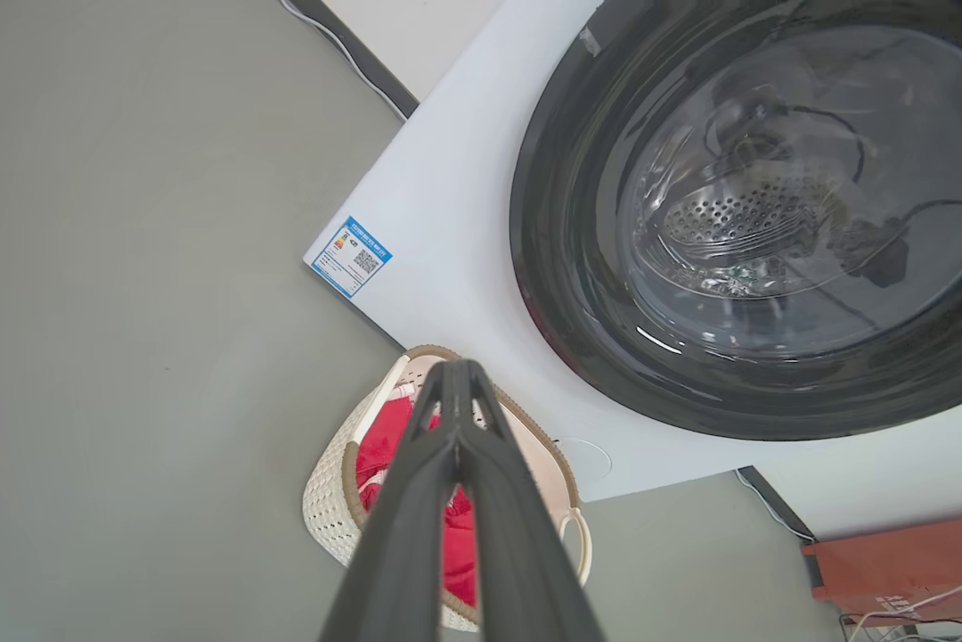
Toward the blue-bordered label in the image: is the handle moved up or down?
=> Up.
Taking the washing machine at (x=770, y=221) as the reference point, is the handle to the right or to the left in the picture?
=> Left.
Across the image, toward the washing machine at (x=770, y=221), which way does the blue-bordered label need to go? Left or right?
=> Right.
